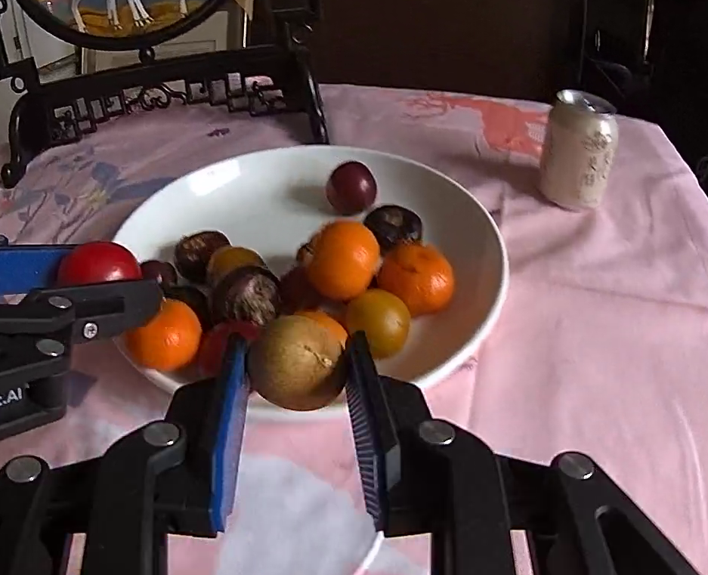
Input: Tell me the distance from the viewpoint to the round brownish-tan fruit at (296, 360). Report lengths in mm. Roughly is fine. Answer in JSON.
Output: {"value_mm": 112}
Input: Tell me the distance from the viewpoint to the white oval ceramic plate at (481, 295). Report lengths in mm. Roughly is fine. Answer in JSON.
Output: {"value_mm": 261}
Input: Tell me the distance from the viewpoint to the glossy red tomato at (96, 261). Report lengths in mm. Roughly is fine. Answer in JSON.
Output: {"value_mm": 145}
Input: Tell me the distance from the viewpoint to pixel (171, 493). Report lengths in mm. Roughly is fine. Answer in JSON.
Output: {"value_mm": 69}
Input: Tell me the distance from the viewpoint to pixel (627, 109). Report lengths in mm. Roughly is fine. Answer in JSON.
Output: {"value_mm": 882}
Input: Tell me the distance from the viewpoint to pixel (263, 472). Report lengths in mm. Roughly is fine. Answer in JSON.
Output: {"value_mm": 209}
